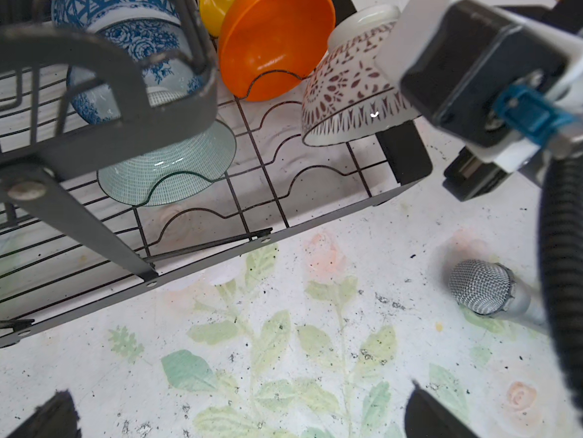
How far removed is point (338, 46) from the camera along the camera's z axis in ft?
0.683

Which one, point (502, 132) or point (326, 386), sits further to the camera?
point (326, 386)

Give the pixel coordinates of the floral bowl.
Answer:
(139, 52)

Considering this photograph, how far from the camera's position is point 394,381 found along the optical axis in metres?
0.329

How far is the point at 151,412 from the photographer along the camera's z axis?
10.75 inches

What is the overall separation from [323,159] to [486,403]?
268mm

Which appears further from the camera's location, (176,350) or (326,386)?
(326,386)

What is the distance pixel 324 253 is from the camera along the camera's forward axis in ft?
1.122

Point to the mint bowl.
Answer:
(170, 171)

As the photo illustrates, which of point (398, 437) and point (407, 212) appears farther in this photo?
point (407, 212)

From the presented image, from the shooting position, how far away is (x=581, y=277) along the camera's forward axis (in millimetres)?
80

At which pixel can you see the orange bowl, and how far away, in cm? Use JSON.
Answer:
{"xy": [273, 32], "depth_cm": 32.6}

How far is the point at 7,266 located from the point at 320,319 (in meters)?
0.290

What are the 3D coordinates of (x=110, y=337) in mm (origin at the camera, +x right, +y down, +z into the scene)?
(-163, 99, 278)

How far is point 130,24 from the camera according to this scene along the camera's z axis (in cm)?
22.5

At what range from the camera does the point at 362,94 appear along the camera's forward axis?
0.191 meters

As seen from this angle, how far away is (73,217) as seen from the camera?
9.8cm

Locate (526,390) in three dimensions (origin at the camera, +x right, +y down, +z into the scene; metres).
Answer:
(0.221, 0.154, 0.358)

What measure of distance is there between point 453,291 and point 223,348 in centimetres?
22.5

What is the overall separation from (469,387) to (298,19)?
361 mm
